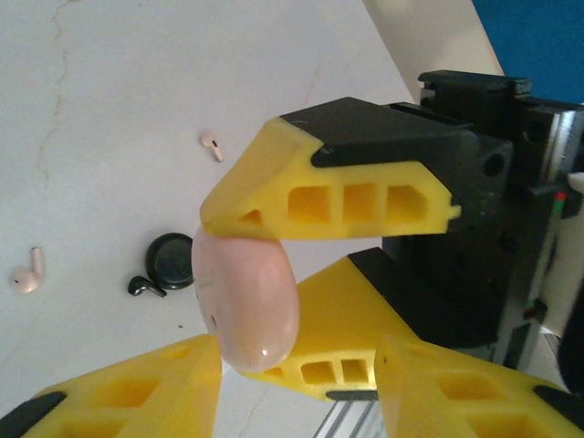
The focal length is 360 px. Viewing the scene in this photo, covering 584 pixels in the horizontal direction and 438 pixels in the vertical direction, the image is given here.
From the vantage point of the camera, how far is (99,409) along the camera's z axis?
2.40 inches

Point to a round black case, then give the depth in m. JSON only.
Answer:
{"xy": [172, 261], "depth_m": 0.301}

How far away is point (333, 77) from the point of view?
510mm

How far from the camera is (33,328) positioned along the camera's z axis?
0.251 meters

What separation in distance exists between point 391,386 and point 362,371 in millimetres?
41

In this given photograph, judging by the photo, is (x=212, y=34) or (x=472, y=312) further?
(x=212, y=34)

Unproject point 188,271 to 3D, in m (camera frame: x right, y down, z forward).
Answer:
(-0.090, 0.047, 0.308)

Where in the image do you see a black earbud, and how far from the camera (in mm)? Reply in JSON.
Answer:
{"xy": [144, 286], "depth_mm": 291}

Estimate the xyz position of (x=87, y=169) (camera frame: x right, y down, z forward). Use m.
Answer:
(-0.169, -0.039, 0.292)

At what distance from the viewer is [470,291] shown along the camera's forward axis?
11.7 cm

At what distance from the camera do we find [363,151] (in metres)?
0.080

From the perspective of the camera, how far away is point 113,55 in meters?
0.323

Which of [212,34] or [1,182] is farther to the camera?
[212,34]

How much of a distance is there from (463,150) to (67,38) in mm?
348

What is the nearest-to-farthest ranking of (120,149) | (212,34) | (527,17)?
(120,149), (212,34), (527,17)

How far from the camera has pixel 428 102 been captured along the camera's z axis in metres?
0.126

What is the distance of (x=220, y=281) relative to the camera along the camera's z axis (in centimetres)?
9.5

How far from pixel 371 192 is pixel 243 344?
0.051 meters

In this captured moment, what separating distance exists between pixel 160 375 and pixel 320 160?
0.056m
